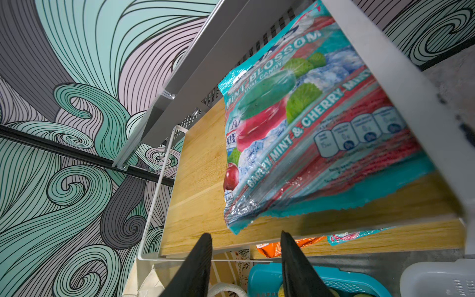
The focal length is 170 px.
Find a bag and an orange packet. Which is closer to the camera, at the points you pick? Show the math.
Bag: pixel (317, 130), depth ≈ 8.5 cm
Orange packet: pixel (269, 250), depth ≈ 28.9 cm
Comparison: 8.5 < 28.9
Closer to the camera: bag
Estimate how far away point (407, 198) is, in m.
0.070
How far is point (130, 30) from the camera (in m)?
0.340
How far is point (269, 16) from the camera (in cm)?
18.6
